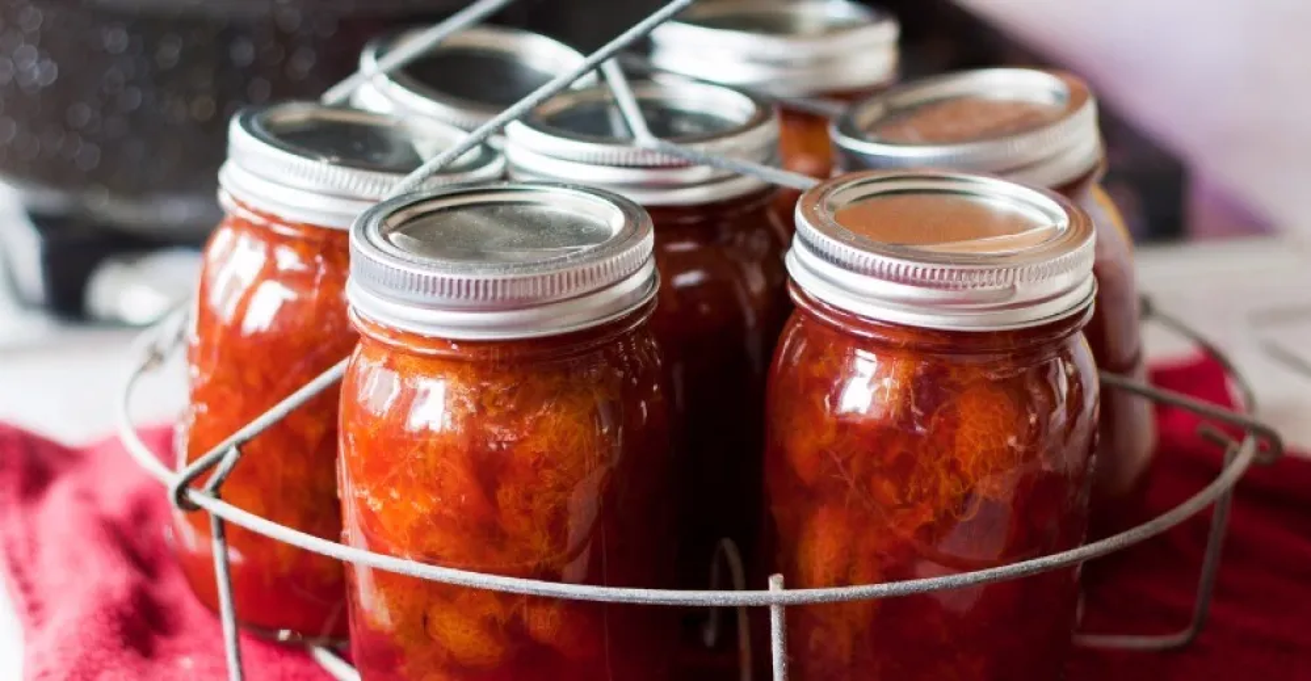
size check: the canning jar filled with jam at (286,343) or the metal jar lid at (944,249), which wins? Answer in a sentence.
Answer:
I think the canning jar filled with jam.
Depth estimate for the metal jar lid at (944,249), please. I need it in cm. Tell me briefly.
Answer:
48.9 centimetres, roughly.
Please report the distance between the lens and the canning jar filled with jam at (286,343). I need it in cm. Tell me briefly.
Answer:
Roughly 53.9 centimetres.
